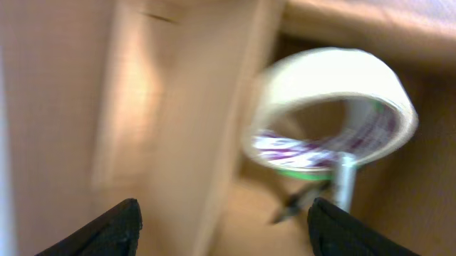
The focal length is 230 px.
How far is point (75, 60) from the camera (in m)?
0.249
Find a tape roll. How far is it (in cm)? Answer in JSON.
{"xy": [323, 75], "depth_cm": 10.7}
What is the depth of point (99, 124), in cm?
25.8
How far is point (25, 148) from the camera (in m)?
0.285
